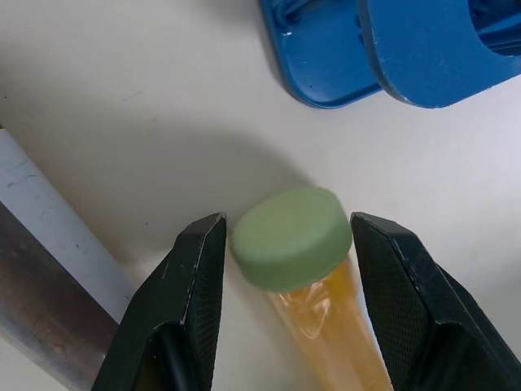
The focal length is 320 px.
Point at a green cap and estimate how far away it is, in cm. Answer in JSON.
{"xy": [290, 240], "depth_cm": 9.6}
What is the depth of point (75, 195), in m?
0.086
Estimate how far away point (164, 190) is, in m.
0.095
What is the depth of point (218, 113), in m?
0.094
